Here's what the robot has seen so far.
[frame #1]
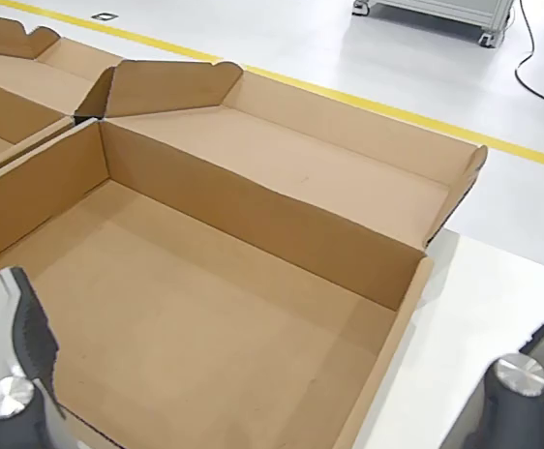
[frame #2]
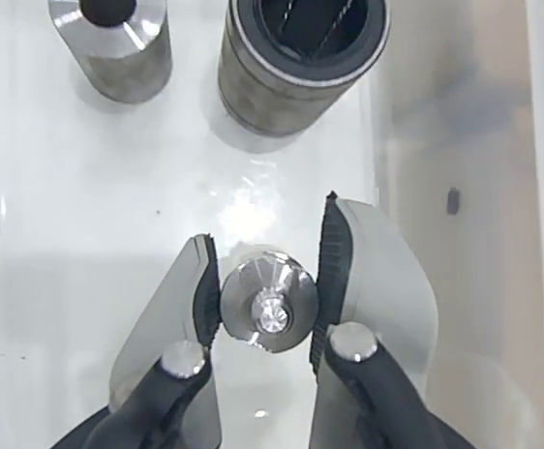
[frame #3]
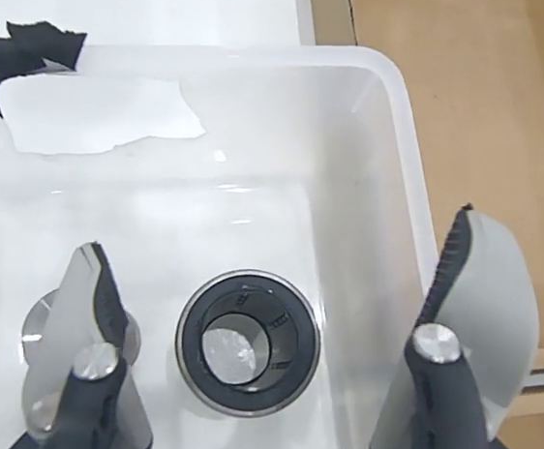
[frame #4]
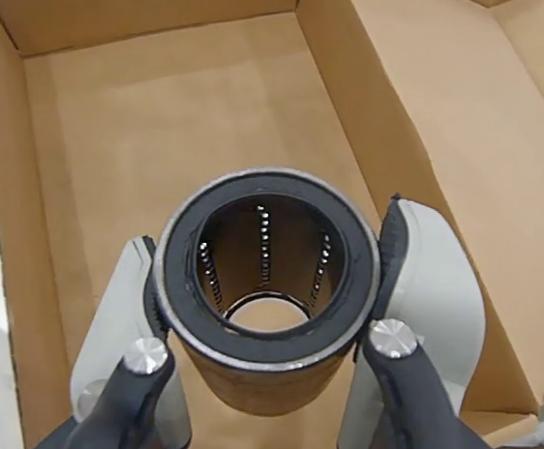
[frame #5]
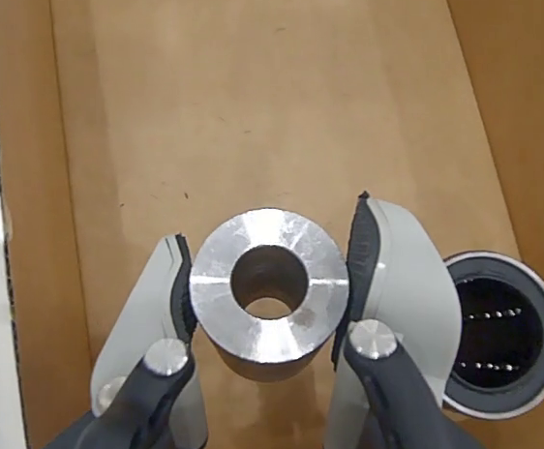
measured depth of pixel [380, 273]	10.0 cm
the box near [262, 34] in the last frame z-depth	22.8 cm
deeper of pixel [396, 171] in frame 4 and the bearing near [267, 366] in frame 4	pixel [396, 171] in frame 4
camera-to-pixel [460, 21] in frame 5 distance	23.3 cm
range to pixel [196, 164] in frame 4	29.9 cm
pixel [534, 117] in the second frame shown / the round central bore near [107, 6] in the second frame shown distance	14.0 cm
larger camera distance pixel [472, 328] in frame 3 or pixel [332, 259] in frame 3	pixel [332, 259] in frame 3
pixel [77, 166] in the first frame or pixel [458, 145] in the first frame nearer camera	pixel [77, 166] in the first frame
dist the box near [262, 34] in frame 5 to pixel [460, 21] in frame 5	10.2 cm
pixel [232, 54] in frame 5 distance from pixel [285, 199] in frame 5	7.6 cm
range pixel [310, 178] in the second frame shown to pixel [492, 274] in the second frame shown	9.4 cm
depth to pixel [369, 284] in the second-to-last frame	10.3 cm
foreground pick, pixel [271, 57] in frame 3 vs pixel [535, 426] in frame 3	pixel [271, 57] in frame 3
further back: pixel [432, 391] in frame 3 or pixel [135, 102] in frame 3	pixel [135, 102] in frame 3
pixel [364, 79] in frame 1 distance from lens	214.0 cm
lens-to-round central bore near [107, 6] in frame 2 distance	15.8 cm
